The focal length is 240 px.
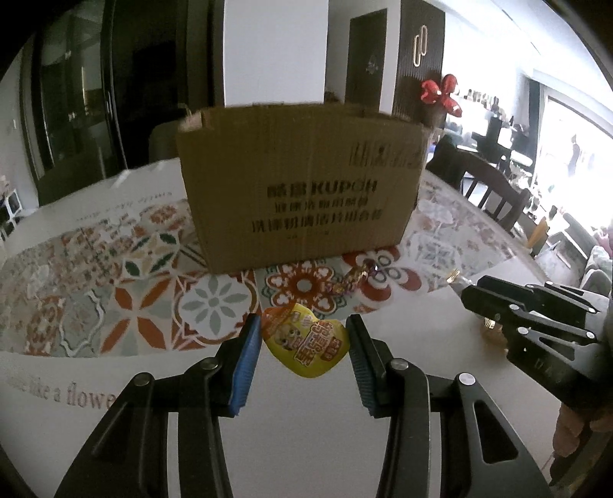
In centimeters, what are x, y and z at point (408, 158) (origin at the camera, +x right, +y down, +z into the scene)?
(9.9, -9.7, 19.3)

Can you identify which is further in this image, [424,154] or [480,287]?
[424,154]

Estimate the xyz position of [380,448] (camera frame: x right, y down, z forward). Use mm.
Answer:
(54, 133, 120)

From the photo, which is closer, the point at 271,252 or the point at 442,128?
the point at 271,252

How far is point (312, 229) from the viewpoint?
22.7 centimetres

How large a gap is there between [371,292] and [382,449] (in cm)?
15.1

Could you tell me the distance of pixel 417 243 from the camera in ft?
0.959

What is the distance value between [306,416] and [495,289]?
0.565ft

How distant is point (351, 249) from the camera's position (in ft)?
0.857

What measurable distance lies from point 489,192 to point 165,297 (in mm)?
753

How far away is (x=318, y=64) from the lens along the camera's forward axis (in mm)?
1037

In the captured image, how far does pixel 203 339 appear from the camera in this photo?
18.3 centimetres

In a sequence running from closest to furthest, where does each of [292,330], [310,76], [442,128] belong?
[292,330]
[310,76]
[442,128]

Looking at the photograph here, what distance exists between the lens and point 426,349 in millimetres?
180

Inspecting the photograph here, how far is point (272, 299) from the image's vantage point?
0.720 ft

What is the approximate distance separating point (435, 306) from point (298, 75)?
141.2 cm

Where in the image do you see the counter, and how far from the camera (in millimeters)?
[307,441], 127 millimeters

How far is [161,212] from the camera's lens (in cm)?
33.7
